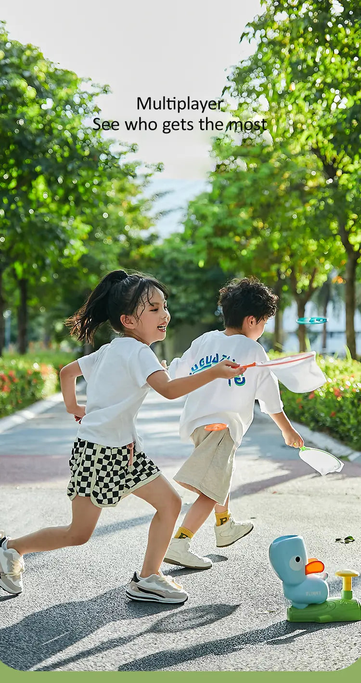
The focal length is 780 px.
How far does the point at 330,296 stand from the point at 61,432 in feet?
121

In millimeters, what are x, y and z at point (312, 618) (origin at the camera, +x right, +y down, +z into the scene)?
(568, 1195, 3371)

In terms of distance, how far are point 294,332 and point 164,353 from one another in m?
7.14

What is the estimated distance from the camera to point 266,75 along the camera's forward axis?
736 centimetres

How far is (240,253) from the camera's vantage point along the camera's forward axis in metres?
21.0

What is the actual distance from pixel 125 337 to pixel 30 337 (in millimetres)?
73407

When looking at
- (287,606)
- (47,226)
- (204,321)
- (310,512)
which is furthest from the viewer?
(204,321)

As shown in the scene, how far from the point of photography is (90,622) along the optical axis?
3.36 metres

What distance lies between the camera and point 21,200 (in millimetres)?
11977

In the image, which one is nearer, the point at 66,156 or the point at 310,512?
the point at 310,512

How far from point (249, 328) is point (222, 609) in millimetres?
1386

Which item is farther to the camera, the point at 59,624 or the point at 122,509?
the point at 122,509

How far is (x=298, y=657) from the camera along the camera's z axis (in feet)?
9.83

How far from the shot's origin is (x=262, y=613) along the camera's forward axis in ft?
11.5

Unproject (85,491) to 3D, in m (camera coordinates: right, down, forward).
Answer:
(-0.41, 0.65, 3.38)

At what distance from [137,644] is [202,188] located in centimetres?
1855

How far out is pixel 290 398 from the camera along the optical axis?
12703 mm

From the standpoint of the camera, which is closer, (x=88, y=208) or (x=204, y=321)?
(x=88, y=208)

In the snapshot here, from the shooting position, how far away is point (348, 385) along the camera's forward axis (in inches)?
382

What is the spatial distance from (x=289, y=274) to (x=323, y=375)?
1776 centimetres

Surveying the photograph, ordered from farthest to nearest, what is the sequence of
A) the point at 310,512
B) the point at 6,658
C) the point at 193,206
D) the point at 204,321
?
the point at 204,321 → the point at 193,206 → the point at 310,512 → the point at 6,658

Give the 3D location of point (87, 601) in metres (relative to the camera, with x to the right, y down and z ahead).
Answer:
(-0.43, 1.21, 3.64)

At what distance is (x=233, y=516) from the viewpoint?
18.6 feet
